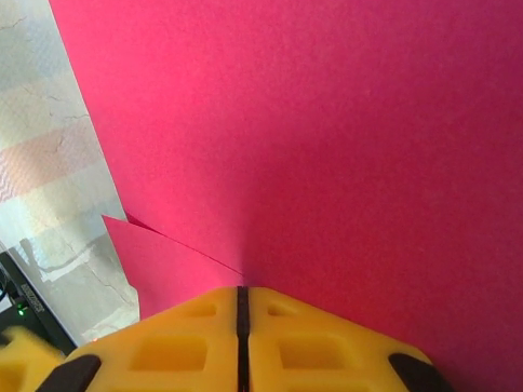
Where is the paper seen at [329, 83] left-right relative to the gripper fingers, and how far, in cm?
right: 1.1
